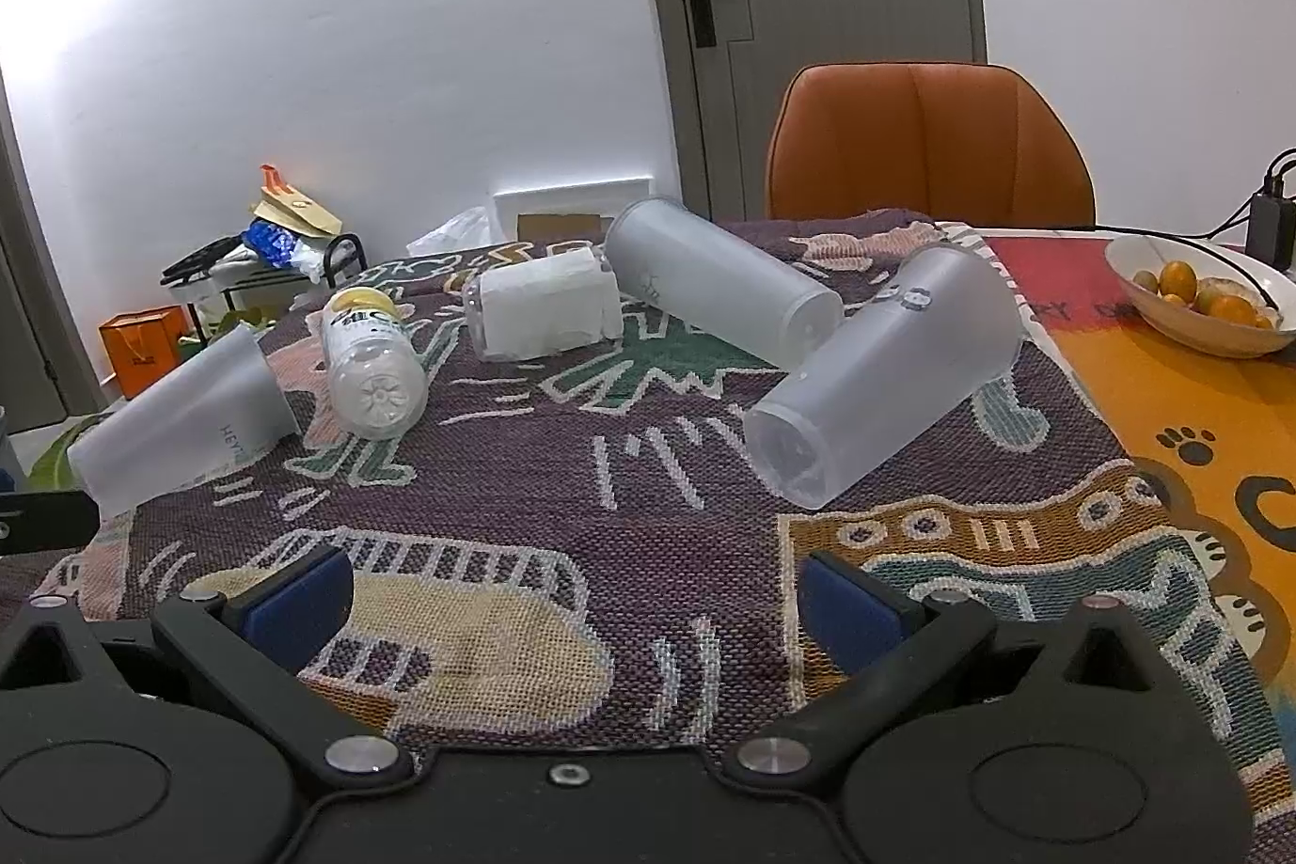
Question: For someone standing opposite the camera and facing it, is the white-wrapped bottle near column 379, row 385 to their right or left of the frosted cup near column 943, row 330?
Answer: Right

Question: Which has fewer pixel columns between it and the image's right edge: the tall cup near column 212, row 415 or the frosted cup near column 943, row 330?
Answer: The frosted cup

